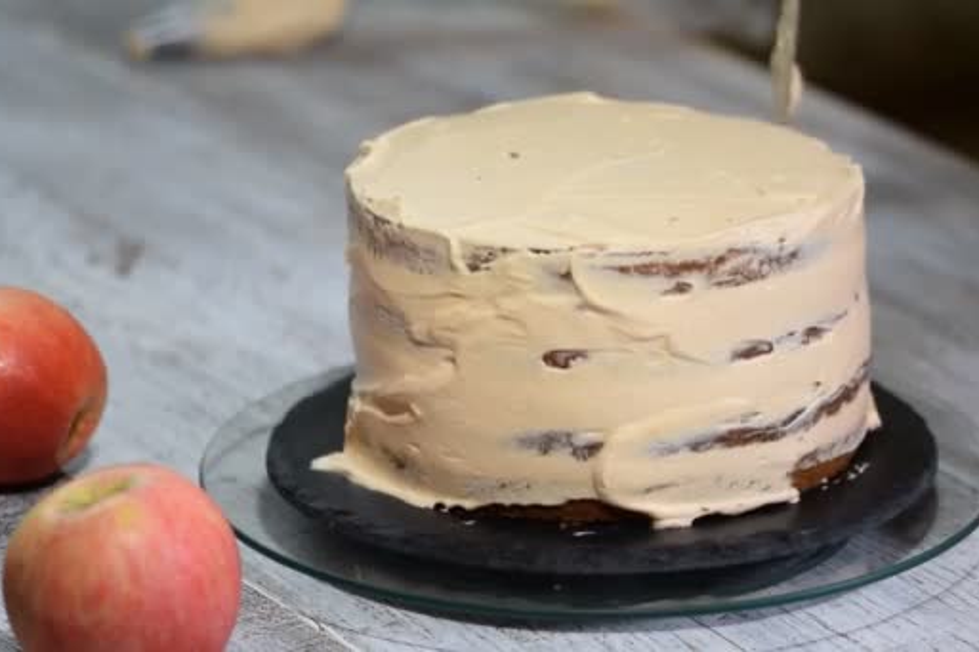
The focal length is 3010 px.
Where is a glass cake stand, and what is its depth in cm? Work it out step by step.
Position in the image: (617, 591)
Edges: (239, 534), (960, 540)
Size in the image = sqrt((960 - 239)^2 + (540 - 534)^2) = 721 px
Actual size: about 27.3 cm
Depth = focal length * actual size / size in the image = 3010 * 27.3 / 721 = 114.0 cm
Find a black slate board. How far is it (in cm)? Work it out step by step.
Position in the image: (600, 544)
Edges: (279, 492), (903, 509)
Size in the image = sqrt((903 - 279)^2 + (509 - 492)^2) = 624 px
Actual size: about 23.3 cm
Depth = focal length * actual size / size in the image = 3010 * 23.3 / 624 = 112.4 cm
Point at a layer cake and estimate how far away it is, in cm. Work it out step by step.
Position in the image: (605, 311)
Edges: (350, 311), (869, 311)
Size in the image = 869 - 350 = 519 px
Actual size: about 19.5 cm
Depth = focal length * actual size / size in the image = 3010 * 19.5 / 519 = 113.1 cm
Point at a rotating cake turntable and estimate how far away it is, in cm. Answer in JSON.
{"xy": [573, 563], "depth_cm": 109.1}
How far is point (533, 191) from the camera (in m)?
1.147
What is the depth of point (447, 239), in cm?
111.1
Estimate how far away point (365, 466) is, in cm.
117.3
